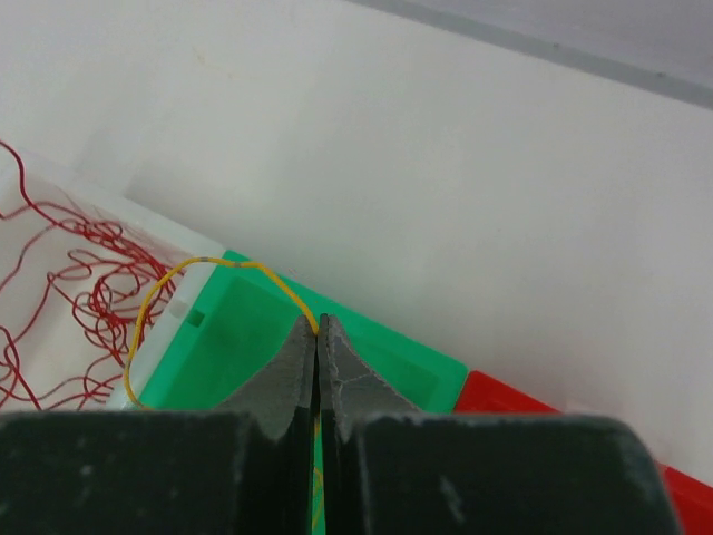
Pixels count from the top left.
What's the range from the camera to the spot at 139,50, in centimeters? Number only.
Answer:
34.0
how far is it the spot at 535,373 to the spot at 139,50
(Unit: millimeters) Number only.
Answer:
347
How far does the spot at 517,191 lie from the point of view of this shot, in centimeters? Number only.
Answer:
32.5
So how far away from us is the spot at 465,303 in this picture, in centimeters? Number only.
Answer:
30.0
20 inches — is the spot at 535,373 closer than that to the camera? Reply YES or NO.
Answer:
YES.
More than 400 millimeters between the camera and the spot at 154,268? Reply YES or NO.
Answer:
NO.
